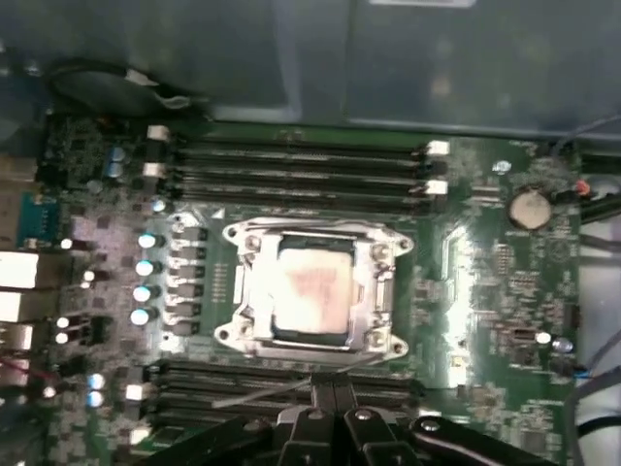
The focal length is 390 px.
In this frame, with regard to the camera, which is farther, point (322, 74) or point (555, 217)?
point (555, 217)

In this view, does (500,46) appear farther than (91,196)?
No

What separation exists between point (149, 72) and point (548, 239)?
0.220m

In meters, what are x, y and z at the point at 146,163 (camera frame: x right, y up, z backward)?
(-0.085, 0.039, -0.201)

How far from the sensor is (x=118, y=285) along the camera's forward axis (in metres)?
0.214

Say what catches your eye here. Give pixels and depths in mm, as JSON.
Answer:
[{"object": "cpu", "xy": [312, 290], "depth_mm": 202}, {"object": "socket", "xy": [243, 320], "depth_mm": 205}, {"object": "green circuit board", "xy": [496, 290], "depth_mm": 207}]

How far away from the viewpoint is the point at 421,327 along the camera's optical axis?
0.207m

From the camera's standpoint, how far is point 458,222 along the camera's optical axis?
21.0 cm

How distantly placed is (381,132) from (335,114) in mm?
30

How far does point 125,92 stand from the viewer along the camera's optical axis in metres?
0.192

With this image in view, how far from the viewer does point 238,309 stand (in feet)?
0.681

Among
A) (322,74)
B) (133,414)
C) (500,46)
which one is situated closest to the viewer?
(500,46)

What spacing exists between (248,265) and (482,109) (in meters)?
0.141

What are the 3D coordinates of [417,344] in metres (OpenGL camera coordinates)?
(0.059, -0.057, -0.206)

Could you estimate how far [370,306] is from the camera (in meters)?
0.202

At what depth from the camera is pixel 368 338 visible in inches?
7.91

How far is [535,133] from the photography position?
0.207m

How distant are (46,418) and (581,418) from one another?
0.974 feet
